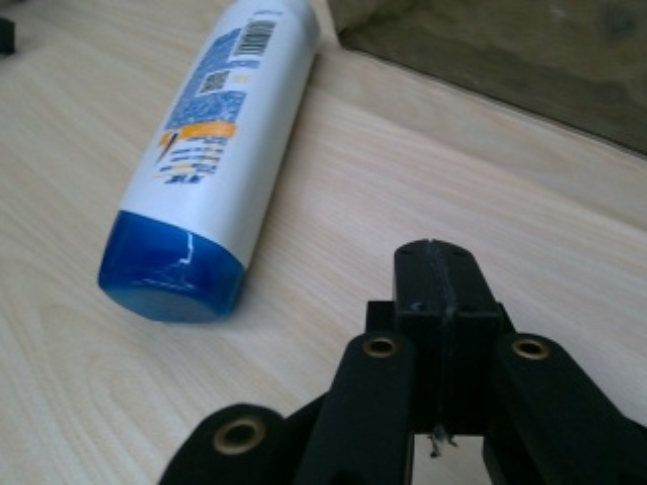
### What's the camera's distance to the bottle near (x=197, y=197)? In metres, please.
around 0.154m

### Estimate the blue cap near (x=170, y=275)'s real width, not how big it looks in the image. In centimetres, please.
around 4.5cm

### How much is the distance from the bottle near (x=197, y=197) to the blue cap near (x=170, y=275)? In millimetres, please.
around 30mm

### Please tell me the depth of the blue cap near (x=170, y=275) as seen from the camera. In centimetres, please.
around 14.2cm

